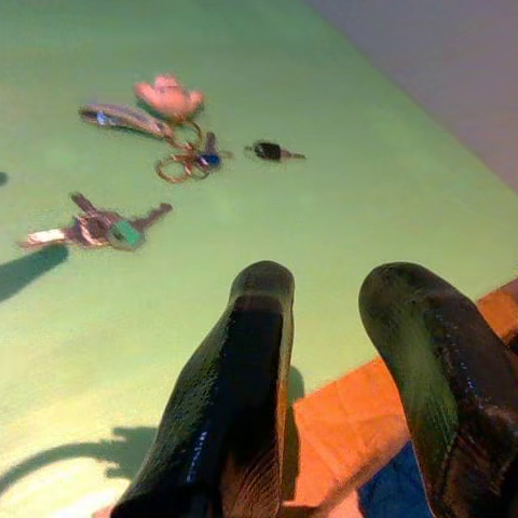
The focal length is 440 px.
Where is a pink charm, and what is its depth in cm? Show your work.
Pixel: (166, 96)
Edges: (146, 83), (194, 111)
Size in pixels = sqrt((194 - 146)^2 + (111 - 83)^2) = 56 px
Actual size ≈ 4.0 cm
Depth = focal length * actual size / size in pixels = 440 * 4.0 / 56 = 31.4 cm
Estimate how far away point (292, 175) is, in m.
0.331
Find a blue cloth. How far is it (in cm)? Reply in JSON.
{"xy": [394, 493], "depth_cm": 69.5}
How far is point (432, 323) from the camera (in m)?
0.073
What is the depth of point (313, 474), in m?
0.241
